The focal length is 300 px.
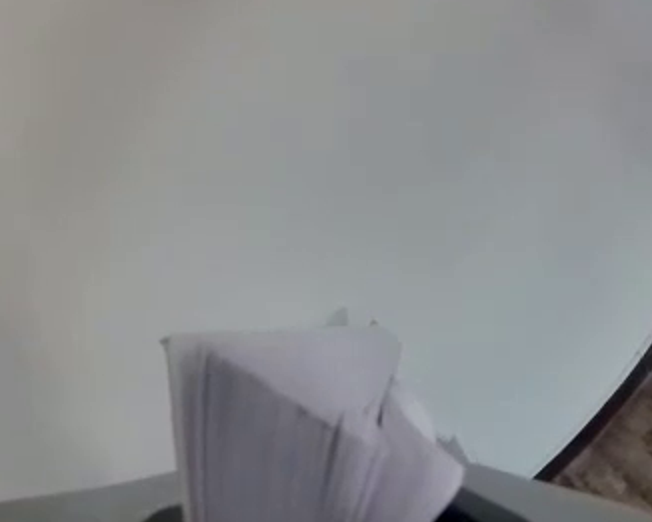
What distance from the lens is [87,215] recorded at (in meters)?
0.455

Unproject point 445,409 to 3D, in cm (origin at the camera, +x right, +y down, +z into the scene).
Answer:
(23.3, 28.5, 51.9)

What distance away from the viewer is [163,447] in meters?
0.531

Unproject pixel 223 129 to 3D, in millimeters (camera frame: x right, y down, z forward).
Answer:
(-155, -201, 437)

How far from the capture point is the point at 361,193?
1.488ft

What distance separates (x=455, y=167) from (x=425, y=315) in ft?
0.800

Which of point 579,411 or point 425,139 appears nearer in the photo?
point 425,139

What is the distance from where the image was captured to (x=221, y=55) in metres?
0.419

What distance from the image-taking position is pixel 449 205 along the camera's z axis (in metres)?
0.456

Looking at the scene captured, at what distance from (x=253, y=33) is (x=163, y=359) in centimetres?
56.2

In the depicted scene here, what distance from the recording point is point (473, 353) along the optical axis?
49.9 cm

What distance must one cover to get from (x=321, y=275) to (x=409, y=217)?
16.4cm

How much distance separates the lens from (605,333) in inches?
19.58

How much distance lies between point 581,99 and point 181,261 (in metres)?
0.753

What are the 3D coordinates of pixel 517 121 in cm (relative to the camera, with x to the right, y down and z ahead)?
(30.8, -23.8, 43.2)

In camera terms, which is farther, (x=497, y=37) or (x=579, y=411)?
(x=579, y=411)

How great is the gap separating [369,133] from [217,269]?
1.027ft

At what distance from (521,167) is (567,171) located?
101 millimetres

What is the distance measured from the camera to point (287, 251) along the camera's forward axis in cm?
46.7

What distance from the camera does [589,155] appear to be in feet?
1.434
